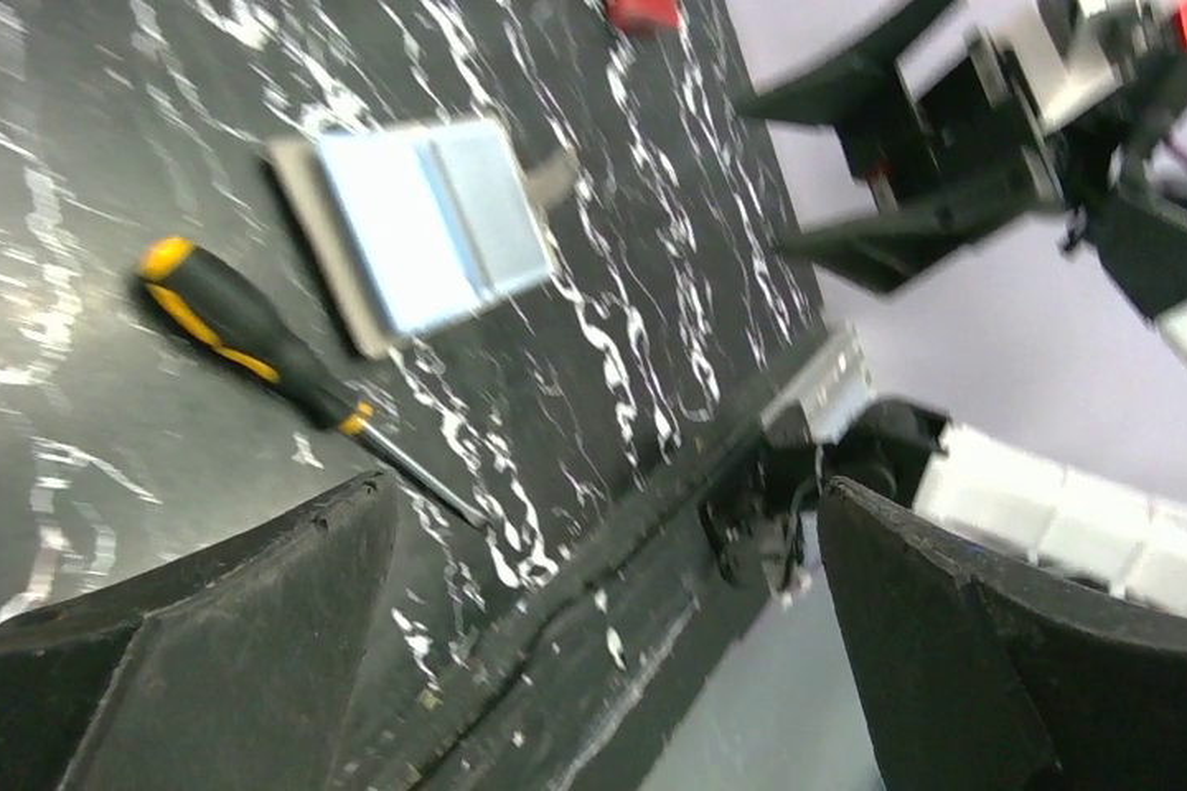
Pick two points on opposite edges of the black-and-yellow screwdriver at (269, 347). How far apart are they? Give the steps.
True size ≈ 19.5 cm
Endpoints: (149, 251), (485, 520)
Size in the image = √((485 − 149)² + (520 − 251)²) = 430 px
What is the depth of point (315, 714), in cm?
11.0
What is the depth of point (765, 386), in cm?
65.6
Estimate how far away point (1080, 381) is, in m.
0.709
